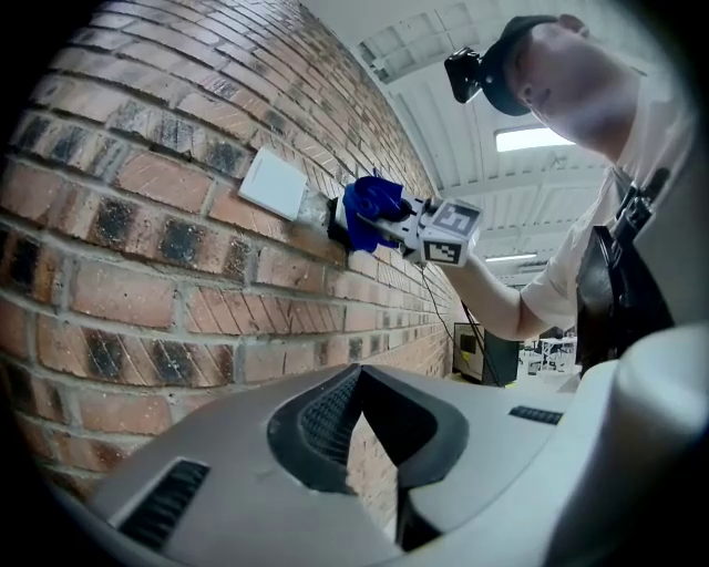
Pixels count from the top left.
Which object, the cloth @ (371, 209) or the spot at (413, 156), has more distance to the camera?
a: the cloth @ (371, 209)
b: the spot at (413, 156)
b
The spot at (260, 381) is how far from the camera?
a: 26.0 cm
b: 17.8 cm
b
Please tell me the depth of the spot at (462, 342) as seen from the camera.
a: 46.6 cm
b: 126.1 cm
c: 207.5 cm
d: 76.6 cm
b
Judge whether the spot at (329, 166) lies more than 24 cm away from the camera.
a: No
b: Yes
b
The cloth @ (371, 209) to the spot at (483, 178), how far?
a: 244.0 cm
b: 52.8 cm
c: 24.5 cm
d: 113.5 cm
a
What's the distance from my viewpoint to the spot at (483, 178)?
a: 23.1 cm
b: 84.7 cm
c: 162.0 cm
d: 44.2 cm
c
Taking the spot at (228, 271) as the reference, how far behind it is the spot at (348, 226) in depth?
a: 7.7 cm
b: 12.8 cm
b
